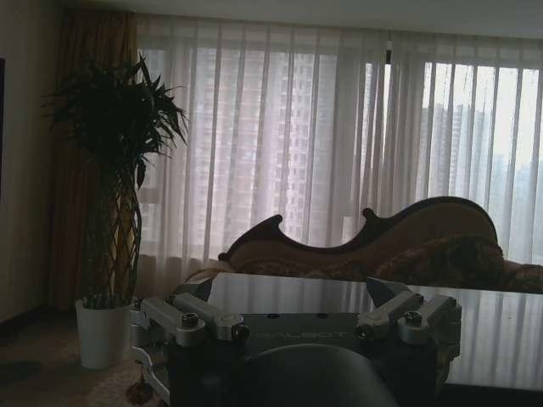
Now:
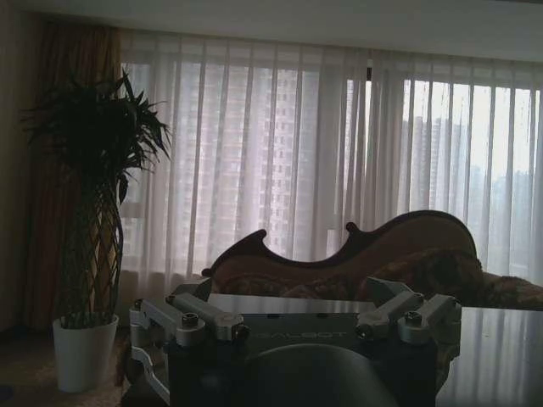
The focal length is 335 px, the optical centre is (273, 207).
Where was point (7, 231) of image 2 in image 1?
[31, 215]
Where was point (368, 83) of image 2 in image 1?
[387, 67]
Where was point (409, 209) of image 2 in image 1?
[428, 195]
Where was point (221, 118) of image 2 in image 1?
[236, 105]
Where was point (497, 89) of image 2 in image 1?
[525, 71]
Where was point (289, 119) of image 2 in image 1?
[305, 106]
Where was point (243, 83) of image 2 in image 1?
[259, 70]
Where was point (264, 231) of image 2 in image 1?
[280, 217]
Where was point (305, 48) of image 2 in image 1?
[323, 31]
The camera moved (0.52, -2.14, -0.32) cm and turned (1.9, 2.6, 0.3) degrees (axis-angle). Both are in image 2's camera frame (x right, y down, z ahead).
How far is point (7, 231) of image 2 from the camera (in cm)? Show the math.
In image 1: (31, 215)
Lens distortion: small
Corrected for the turn = (31, 215) rotated by (-1.9, -2.6, -0.3) degrees = (7, 228)
Shift in y = 228 - 231 = -3 px, too small to triangulate
Estimated depth ~ 223.9 cm
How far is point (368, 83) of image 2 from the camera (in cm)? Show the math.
In image 1: (387, 67)
Lens distortion: small
Corrected for the turn = (387, 67) rotated by (-1.9, -2.6, -0.3) degrees = (368, 81)
Shift in y = 81 - 83 = -2 px, too small to triangulate
Estimated depth ~ 272.3 cm
